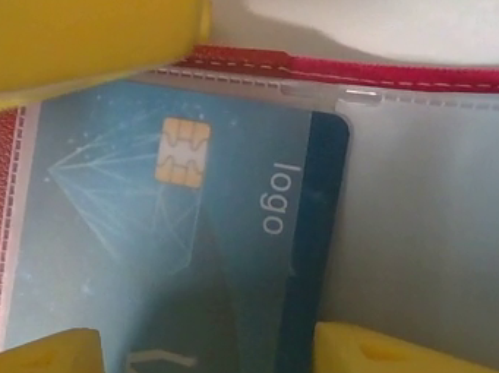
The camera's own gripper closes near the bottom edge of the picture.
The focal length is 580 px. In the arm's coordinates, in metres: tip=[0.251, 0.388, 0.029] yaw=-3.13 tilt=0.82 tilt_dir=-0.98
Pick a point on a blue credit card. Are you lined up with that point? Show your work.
Blue credit card: at (180, 218)
Where the gripper would land, going straight down: (209, 356)
Gap right in the picture ≈ -0.003 m
Gap up in the picture ≈ 0.023 m
Picture right, in the arm's axes = (cos(yaw), sin(yaw)) = (cos(-3.13), sin(-3.13)) = (-1.000, -0.012)
Picture up, in the arm's axes = (-sin(yaw), cos(yaw)) = (0.012, -1.000)
Move = gap right * picture right + gap up * picture up = -0.003 * (-1.000, -0.012) + 0.023 * (0.012, -1.000) = (0.003, -0.023) m
Target = tip + move = (0.251, 0.388) + (0.003, -0.023) = (0.254, 0.365) m
Distance to move = sqrt(0.003^2 + (-0.023)^2) = 0.023 m
Lined up (within 0.02 m)? 0.023 >= 0.02, so no
